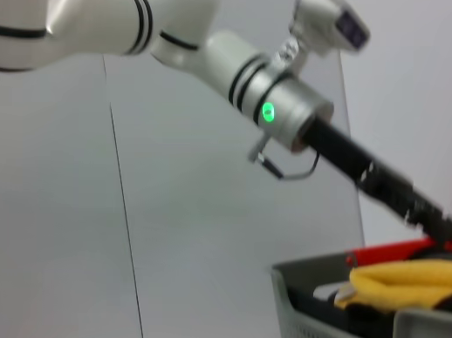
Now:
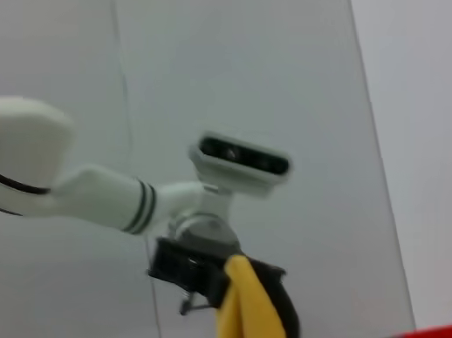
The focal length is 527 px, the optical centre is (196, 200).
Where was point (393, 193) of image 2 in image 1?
[353, 125]
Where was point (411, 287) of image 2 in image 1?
[364, 212]
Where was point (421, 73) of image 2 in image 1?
[387, 8]
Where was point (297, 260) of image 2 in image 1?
[261, 186]
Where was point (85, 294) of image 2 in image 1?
[60, 212]
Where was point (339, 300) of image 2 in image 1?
[298, 223]
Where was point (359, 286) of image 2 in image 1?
[317, 211]
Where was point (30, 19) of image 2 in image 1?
out of view
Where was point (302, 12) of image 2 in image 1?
out of view
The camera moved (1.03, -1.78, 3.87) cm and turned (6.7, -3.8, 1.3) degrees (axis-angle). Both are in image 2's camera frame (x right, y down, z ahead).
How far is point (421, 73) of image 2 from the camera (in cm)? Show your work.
Same point in image 1: (387, 8)
Lens distortion: small
With the camera's turn undone = (387, 8) rotated by (-6.7, 3.8, -1.3) degrees = (416, 67)
Parallax in y = 67 - 73 = -6 px, too small to triangulate
Estimated depth ≈ 76.4 cm
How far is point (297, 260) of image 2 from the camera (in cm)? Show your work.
Same point in image 1: (261, 186)
Lens distortion: small
With the camera's turn undone = (261, 186) rotated by (-6.7, 3.8, -1.3) degrees = (298, 246)
Parallax in y = 246 - 260 = -14 px
Pixels from centre = 246 - 200 = 46 px
Depth = (focal length × move down - pixels from centre × move ahead) / parallax = (527 × (-1.78) - 46 × 3.87) / (-14) = (-938.06 - 178.02) / (-14) = -1116.08 / (-14) = 79.7 cm
